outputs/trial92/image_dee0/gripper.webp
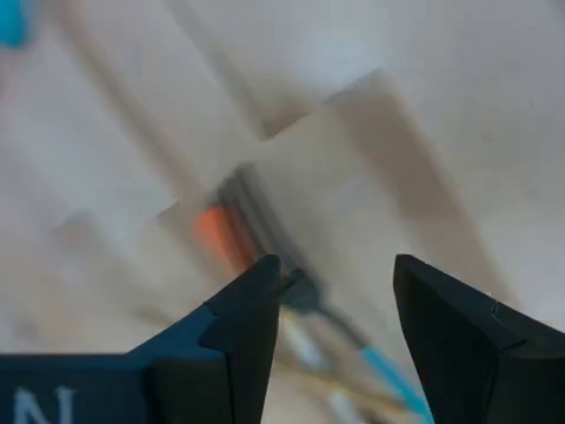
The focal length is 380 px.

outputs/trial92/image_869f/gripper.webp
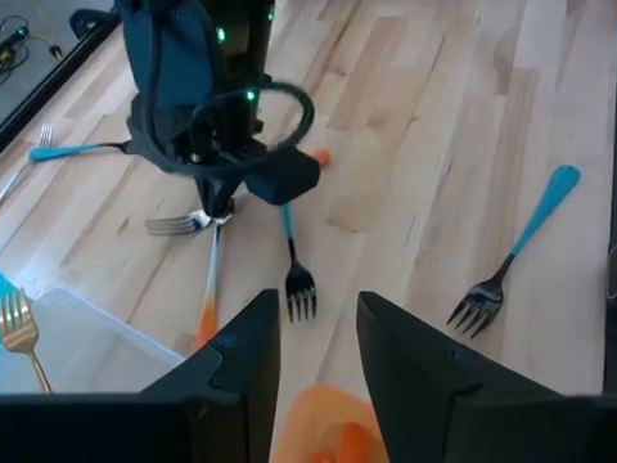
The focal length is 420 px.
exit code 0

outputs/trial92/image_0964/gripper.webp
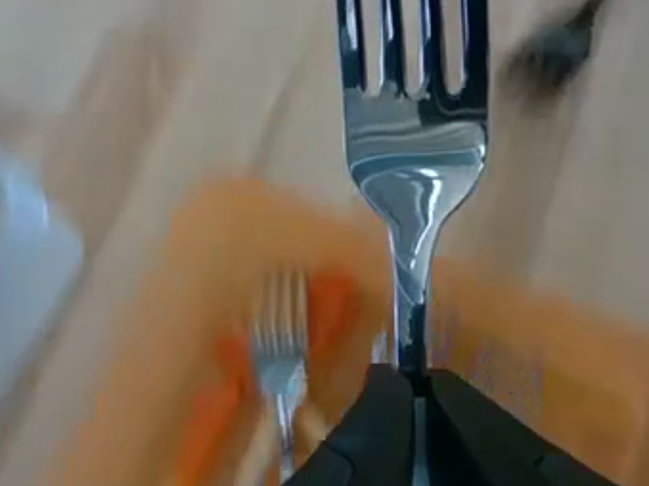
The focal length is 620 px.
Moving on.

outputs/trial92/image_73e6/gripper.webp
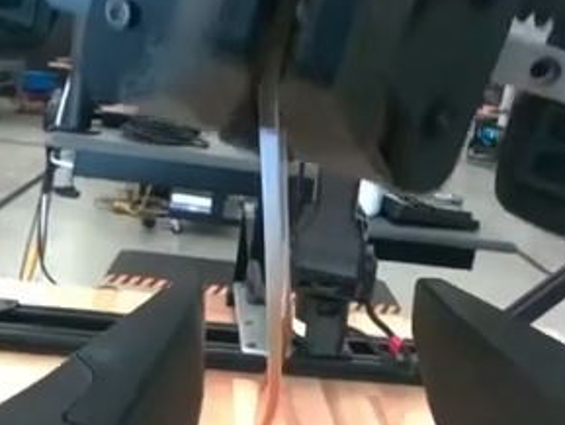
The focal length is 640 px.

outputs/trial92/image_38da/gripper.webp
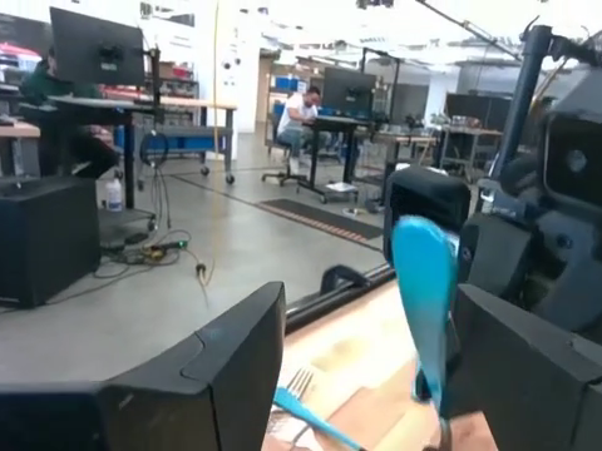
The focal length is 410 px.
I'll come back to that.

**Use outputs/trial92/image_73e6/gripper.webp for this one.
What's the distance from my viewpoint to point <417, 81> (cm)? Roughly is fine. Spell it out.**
eleven centimetres

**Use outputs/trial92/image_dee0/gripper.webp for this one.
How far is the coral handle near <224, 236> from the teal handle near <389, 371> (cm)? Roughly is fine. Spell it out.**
nine centimetres

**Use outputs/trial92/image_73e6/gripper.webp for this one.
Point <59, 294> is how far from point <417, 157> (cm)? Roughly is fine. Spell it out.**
sixty-seven centimetres

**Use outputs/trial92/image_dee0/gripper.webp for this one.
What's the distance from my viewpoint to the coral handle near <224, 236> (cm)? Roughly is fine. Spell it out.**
sixteen centimetres

